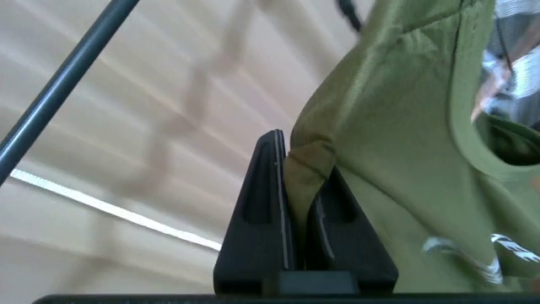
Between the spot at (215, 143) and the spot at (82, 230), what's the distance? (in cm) 35.9
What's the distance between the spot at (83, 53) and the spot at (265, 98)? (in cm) 50.5
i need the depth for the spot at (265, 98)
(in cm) 83.6
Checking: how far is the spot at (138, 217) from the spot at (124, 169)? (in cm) 11.5
